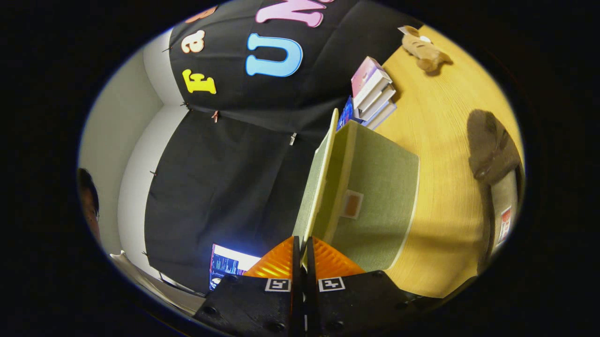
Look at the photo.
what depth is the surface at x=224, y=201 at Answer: The camera's distance to the surface at x=224, y=201 comes out to 1012 mm.
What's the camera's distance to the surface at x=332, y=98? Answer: In camera coordinates, the surface at x=332, y=98 has a depth of 797 mm.
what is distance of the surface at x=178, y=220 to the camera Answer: The surface at x=178, y=220 appears at a camera distance of 884 mm.
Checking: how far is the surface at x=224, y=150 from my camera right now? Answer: The surface at x=224, y=150 sits 1146 mm from the camera.
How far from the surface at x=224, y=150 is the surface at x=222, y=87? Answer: From the surface at x=222, y=87 to the surface at x=224, y=150 it is 601 mm.
